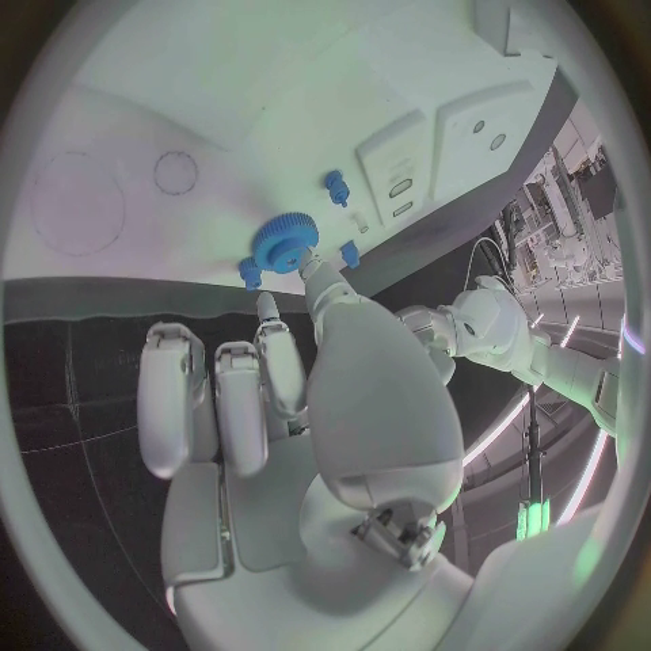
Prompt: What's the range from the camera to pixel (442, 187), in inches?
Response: approx. 6.1 in

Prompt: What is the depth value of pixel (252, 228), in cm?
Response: approx. 13.0 cm

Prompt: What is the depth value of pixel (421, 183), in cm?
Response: approx. 14.0 cm

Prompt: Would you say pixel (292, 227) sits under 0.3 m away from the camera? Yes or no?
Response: yes

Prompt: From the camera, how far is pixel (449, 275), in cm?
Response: approx. 58.0 cm

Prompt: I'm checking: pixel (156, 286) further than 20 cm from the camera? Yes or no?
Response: no

